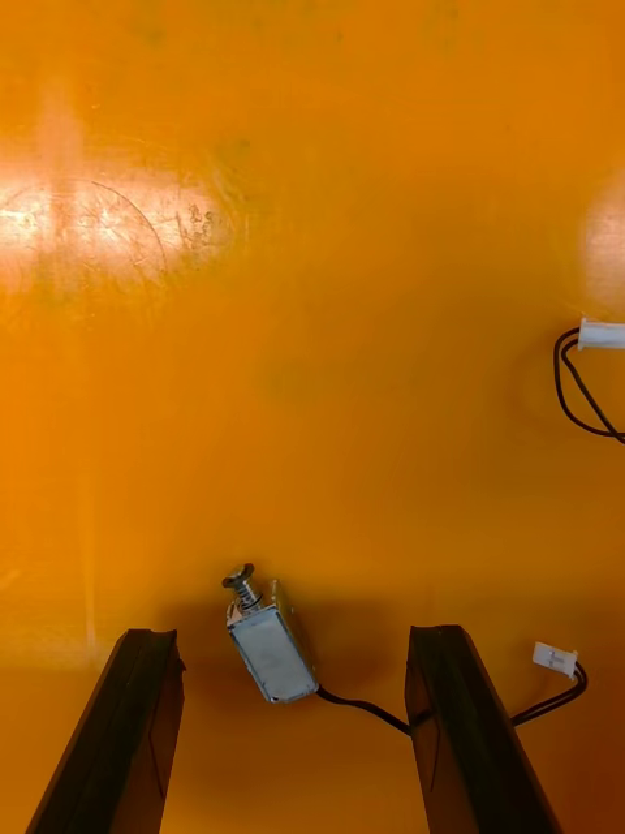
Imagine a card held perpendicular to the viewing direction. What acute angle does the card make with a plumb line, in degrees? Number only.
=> 75
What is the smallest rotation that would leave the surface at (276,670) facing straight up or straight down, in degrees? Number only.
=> 2
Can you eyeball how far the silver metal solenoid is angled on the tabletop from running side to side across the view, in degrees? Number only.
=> 67
